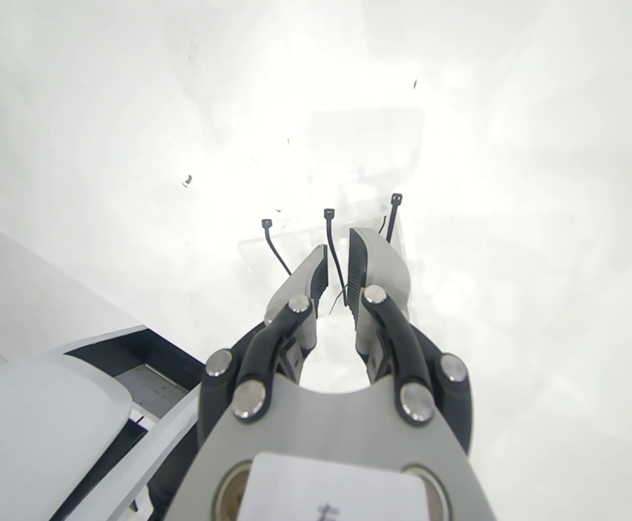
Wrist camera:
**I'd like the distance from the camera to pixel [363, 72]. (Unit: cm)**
11.5 cm.

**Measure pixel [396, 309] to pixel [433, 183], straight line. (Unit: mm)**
80 mm.

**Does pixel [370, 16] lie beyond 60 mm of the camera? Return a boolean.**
True

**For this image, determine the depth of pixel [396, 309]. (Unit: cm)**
8.3 cm.

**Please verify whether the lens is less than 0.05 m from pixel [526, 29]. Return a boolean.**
False

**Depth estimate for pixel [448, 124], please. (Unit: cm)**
11.4 cm.

